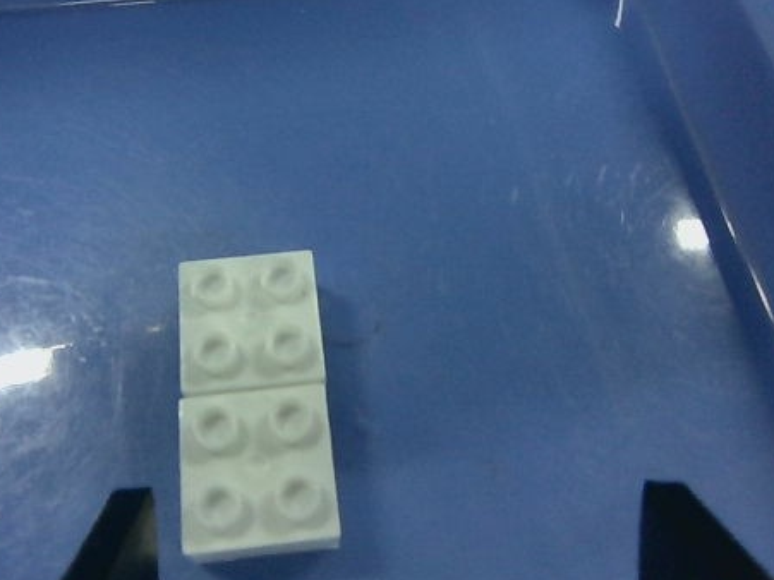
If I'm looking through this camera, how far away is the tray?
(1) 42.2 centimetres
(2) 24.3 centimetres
(2) 24.3 centimetres
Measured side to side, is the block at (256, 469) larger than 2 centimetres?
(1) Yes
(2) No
(1) Yes
